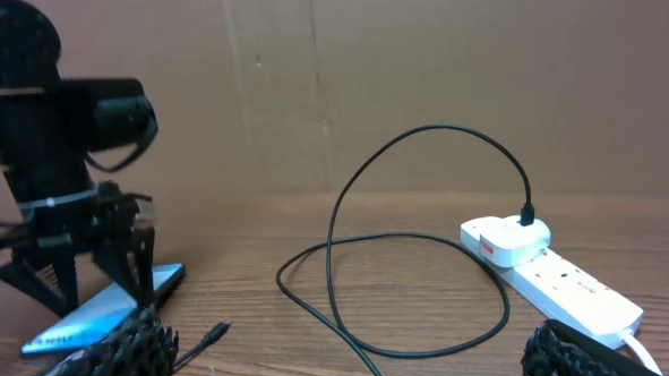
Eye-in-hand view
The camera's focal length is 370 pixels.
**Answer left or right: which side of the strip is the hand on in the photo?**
Left.

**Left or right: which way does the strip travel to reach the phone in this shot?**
Left.

